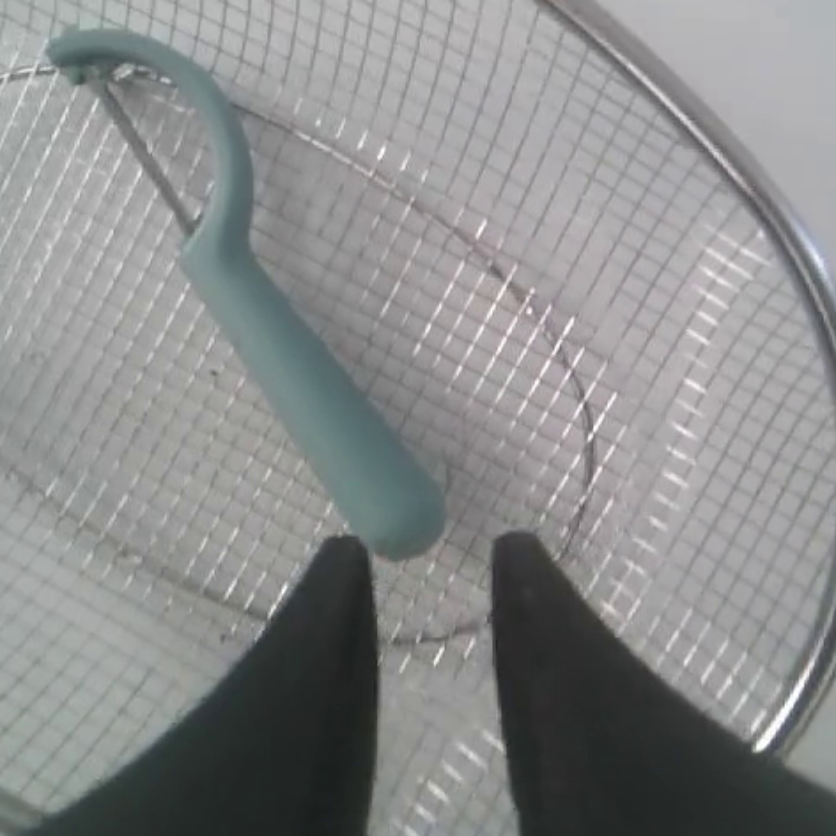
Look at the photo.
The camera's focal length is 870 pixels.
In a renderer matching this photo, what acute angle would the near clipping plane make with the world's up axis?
84°.
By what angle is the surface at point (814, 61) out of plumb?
90°.
